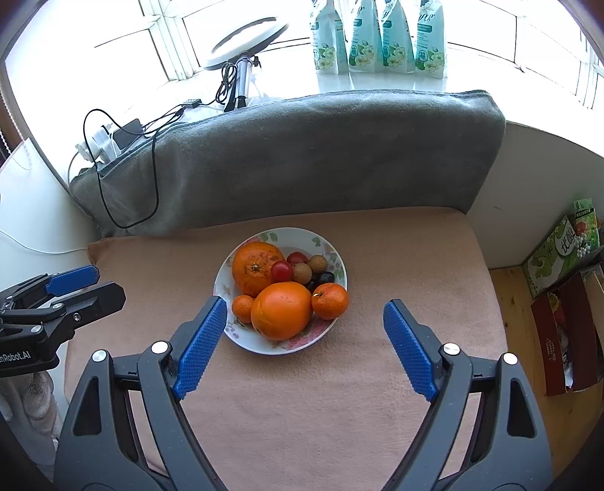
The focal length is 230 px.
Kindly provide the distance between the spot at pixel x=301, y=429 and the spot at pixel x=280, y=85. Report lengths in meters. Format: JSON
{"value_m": 0.474}
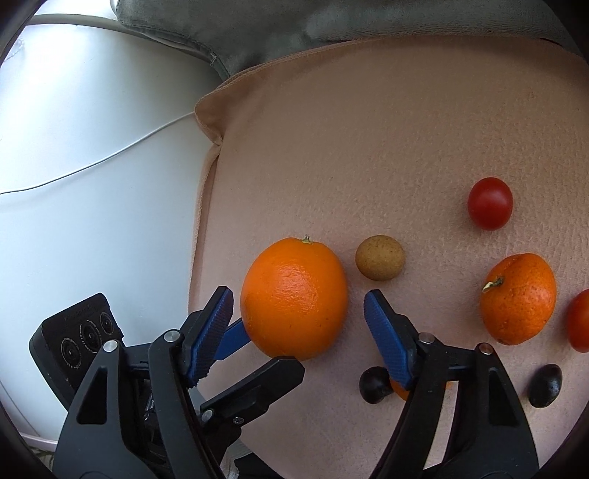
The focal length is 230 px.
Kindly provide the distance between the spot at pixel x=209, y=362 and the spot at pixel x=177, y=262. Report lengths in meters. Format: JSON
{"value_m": 0.200}
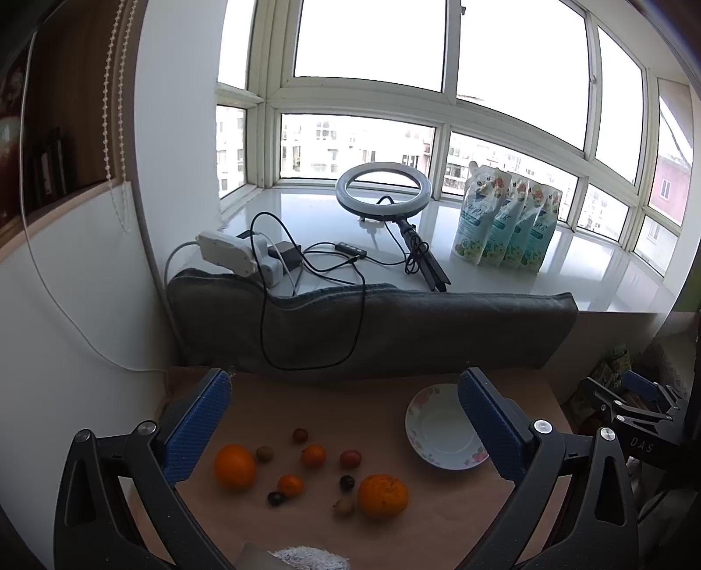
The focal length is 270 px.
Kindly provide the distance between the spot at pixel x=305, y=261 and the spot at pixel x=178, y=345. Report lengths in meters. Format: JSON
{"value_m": 0.305}
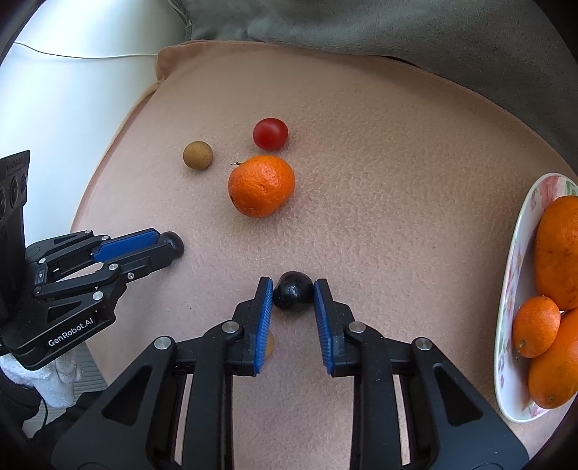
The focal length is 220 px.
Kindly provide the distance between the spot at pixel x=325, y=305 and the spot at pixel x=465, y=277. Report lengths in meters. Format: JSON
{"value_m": 0.090}
